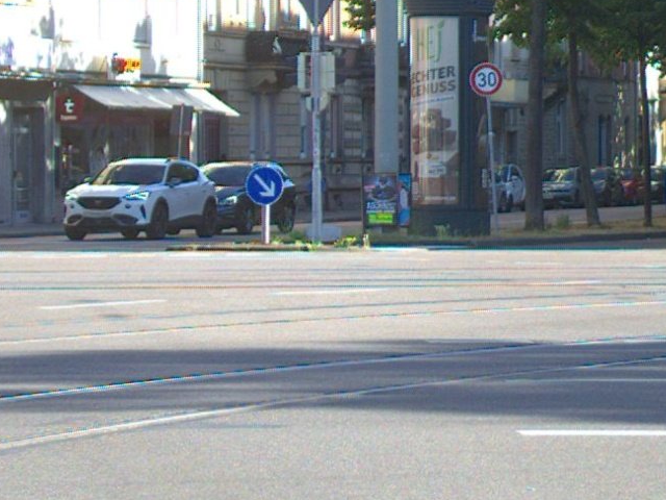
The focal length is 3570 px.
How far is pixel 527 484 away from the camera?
14685 millimetres

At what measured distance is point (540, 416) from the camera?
18.0 m

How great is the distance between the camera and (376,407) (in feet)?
60.2

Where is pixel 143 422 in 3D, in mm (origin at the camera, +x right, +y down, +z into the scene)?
(-922, 833, 17389)

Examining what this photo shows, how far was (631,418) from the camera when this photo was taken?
17.8 metres

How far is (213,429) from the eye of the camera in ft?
55.7

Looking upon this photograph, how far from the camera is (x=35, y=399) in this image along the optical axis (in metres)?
19.0

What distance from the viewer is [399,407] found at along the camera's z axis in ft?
60.2

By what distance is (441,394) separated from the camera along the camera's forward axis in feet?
62.5

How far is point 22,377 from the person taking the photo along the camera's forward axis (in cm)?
2021
